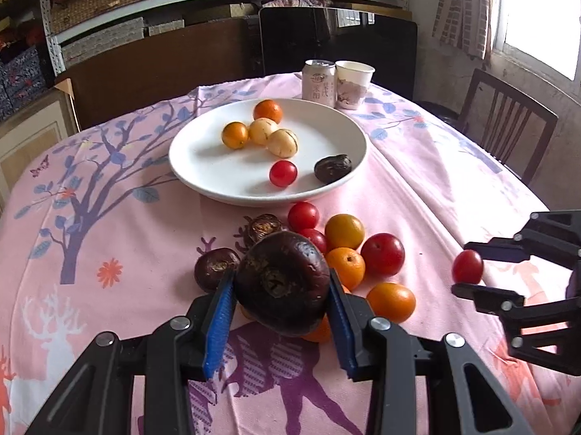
How wide is the dark purple fruit @ (281, 279) from the gripper's point of view? Measure in cm.
Answer:
4 cm
Which of the tomato @ (467, 266) or the dark purple fruit @ (281, 279) is the shorter distance from the camera?
Answer:
the dark purple fruit
In this image, which is closer: the paper cup or the white plate?
Answer:
the white plate
